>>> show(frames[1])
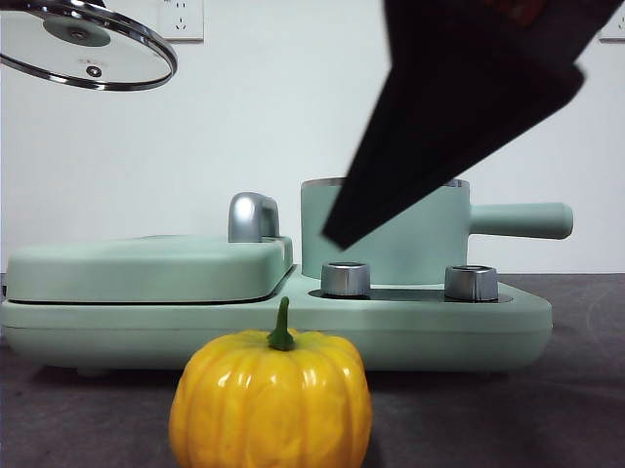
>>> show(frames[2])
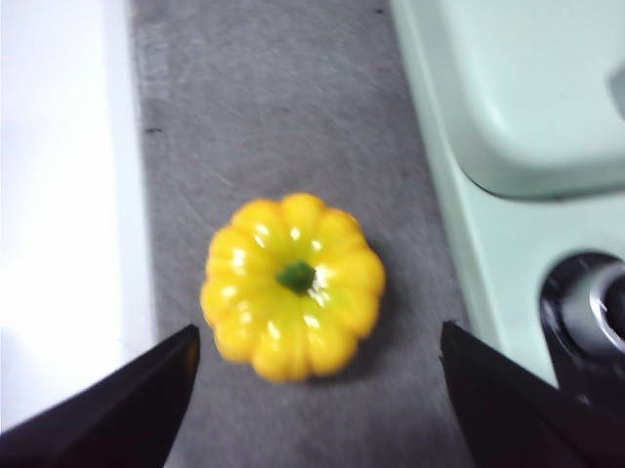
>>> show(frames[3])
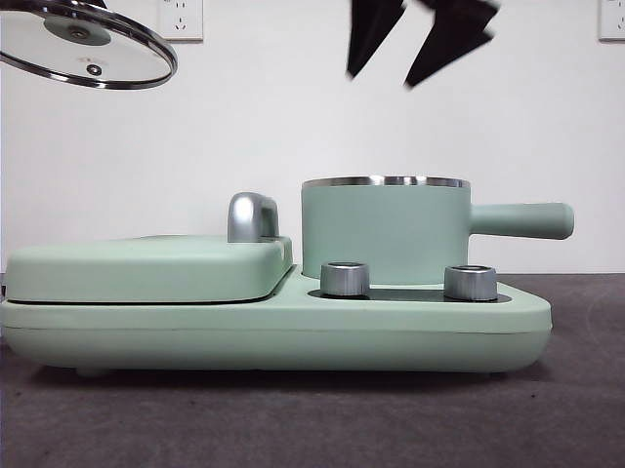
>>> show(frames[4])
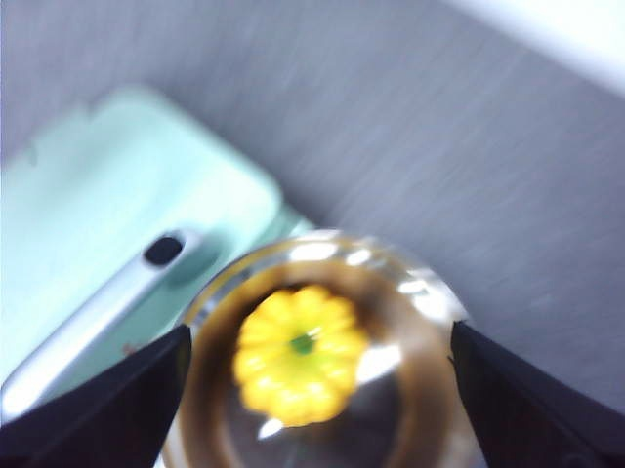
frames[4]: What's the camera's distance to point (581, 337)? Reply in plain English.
Roughly 37.1 centimeters from the viewpoint.

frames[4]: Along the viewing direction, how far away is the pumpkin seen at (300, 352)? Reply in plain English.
That's 25.1 centimeters.

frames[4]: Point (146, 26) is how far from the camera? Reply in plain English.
About 49.9 centimeters.

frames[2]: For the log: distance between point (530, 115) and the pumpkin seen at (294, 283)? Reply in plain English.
I get 10.9 centimeters.

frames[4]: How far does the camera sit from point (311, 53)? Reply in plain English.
49.5 centimeters, roughly.

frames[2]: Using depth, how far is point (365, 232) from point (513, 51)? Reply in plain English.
Somewhere around 11.1 centimeters.

